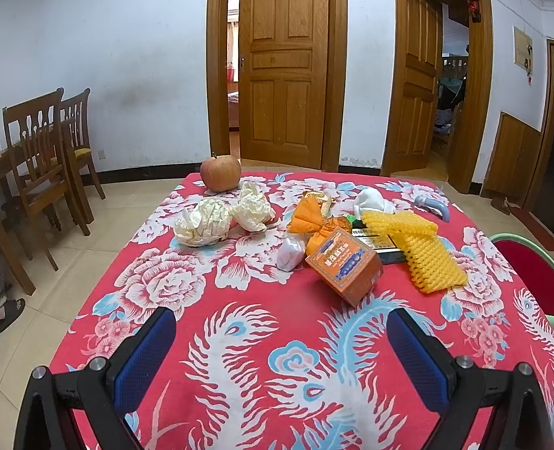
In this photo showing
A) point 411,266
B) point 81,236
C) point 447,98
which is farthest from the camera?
point 447,98

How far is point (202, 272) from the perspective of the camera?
25.3 centimetres

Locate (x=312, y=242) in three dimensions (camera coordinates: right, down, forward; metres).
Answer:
(0.036, 0.017, 0.247)

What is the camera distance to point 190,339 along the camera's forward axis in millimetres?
182

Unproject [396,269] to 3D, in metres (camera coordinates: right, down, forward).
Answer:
(0.133, 0.049, 0.256)

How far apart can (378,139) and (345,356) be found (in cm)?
187.5

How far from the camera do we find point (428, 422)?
0.110 m

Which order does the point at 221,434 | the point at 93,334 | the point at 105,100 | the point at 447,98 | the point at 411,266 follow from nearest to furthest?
the point at 221,434, the point at 93,334, the point at 411,266, the point at 105,100, the point at 447,98

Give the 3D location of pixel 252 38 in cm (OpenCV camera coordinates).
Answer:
(-21.7, -160.0, 171.2)

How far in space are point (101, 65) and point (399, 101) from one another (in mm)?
2442

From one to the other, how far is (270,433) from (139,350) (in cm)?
10.8

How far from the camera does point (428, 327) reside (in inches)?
7.28

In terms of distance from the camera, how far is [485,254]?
0.276 metres

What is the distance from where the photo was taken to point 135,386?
0.207ft

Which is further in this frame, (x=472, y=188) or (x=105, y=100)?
(x=472, y=188)

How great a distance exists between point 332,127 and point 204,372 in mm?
1828

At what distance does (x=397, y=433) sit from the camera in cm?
10.9

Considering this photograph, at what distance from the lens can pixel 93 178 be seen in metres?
1.576

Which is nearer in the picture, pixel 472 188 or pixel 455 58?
pixel 472 188

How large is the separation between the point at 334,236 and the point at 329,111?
1.775 m

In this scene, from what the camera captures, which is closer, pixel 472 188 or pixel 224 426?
pixel 224 426

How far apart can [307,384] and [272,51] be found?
2214mm

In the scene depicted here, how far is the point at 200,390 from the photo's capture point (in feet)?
0.469
